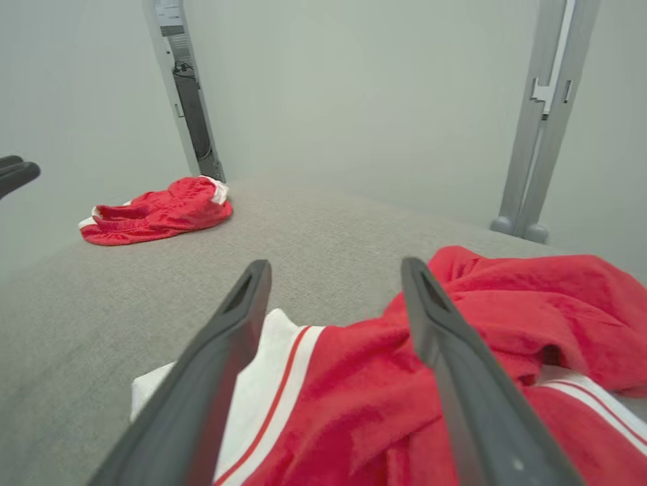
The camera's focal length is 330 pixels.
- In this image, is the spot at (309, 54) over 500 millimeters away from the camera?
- Yes.
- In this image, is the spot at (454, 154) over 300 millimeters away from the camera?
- Yes.
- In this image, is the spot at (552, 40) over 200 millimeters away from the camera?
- Yes.
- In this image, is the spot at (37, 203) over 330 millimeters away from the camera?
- Yes.
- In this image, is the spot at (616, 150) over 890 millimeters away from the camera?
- No.
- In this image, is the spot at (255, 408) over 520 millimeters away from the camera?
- No.
